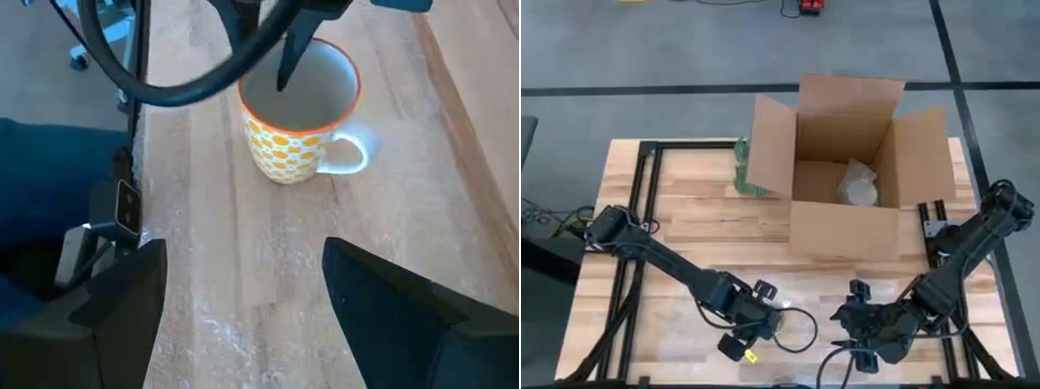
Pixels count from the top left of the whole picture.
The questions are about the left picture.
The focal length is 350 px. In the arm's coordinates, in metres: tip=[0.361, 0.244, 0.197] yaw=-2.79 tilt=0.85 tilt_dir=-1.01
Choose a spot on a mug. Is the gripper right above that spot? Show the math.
Mug: pixel (300, 108)
Spot straight below the gripper: (287, 326)
Error right in the image: about 0.026 m
Error up in the image: about 0.145 m
Image right, in the arm's axes = (cos(yaw), sin(yaw)) = (cos(-2.79), sin(-2.79)) = (-0.939, -0.344)
Image up, in the arm's axes = (-sin(yaw), cos(yaw)) = (0.344, -0.939)
Move = error right * image right + error up * image up = 0.026 * (-0.939, -0.344) + 0.145 * (0.344, -0.939) = (0.025, -0.145) m
Target = tip + move = (0.361, 0.244) + (0.025, -0.145) = (0.386, 0.099) m
Length of the move = sqrt(0.025^2 + (-0.145)^2) = 0.147 m
Lined up (within 0.02 m)? 0.147 >= 0.02, so no
